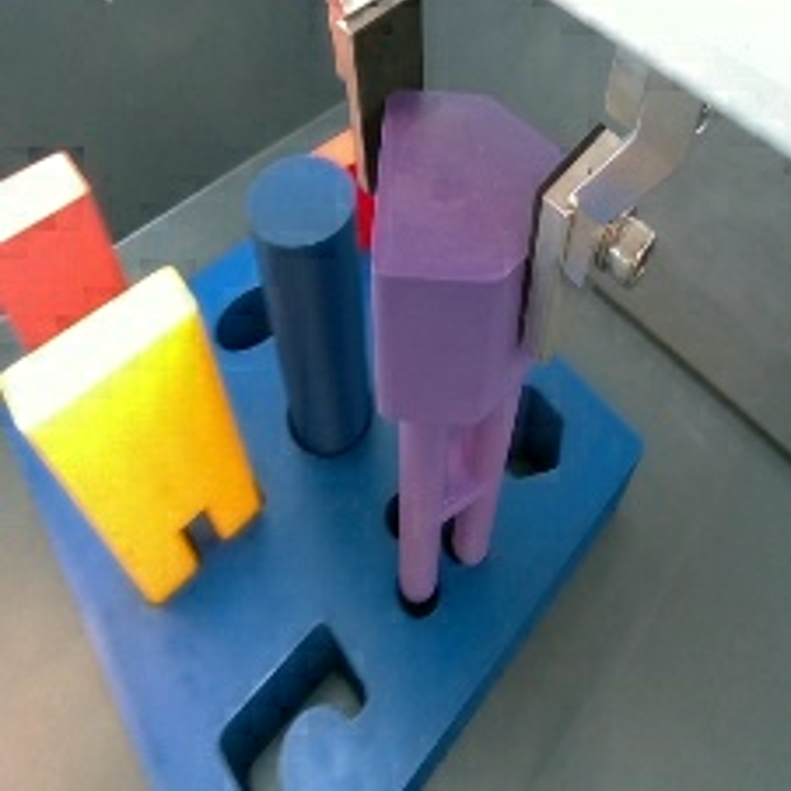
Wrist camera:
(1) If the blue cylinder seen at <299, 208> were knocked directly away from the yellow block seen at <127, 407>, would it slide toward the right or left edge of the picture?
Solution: Right
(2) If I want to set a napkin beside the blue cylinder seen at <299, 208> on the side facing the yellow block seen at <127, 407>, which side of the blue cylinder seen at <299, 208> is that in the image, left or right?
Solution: Left
